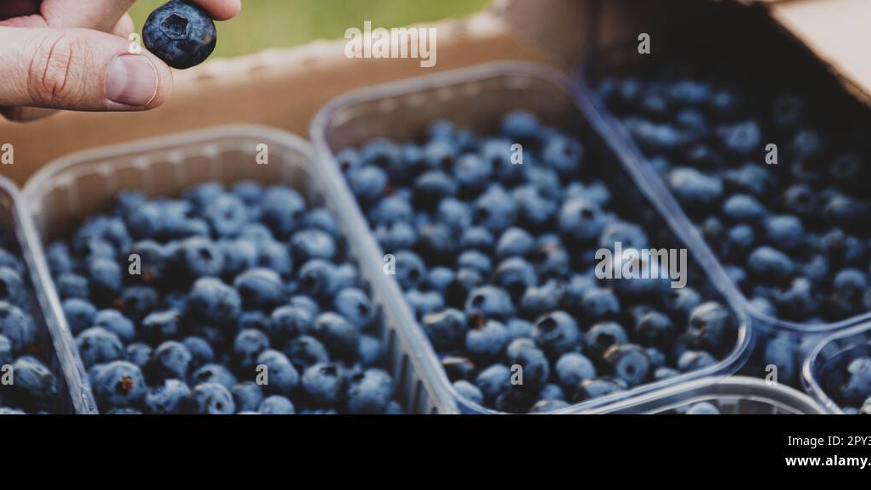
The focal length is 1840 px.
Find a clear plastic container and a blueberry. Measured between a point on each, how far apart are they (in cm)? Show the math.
Clear plastic container: pixel (479, 115), depth ≈ 58.5 cm
Blueberry: pixel (180, 34), depth ≈ 44.0 cm
Gap across the image ≈ 8.2 cm
Depth gap = 58.5 - 44.0 = 14.5 cm
Distance = sqrt(gap across the image^2 + depth gap^2) = sqrt(8.2^2 + 14.5^2) = 16.7 cm
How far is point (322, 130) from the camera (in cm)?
55.6
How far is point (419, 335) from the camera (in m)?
0.492
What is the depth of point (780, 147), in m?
0.549
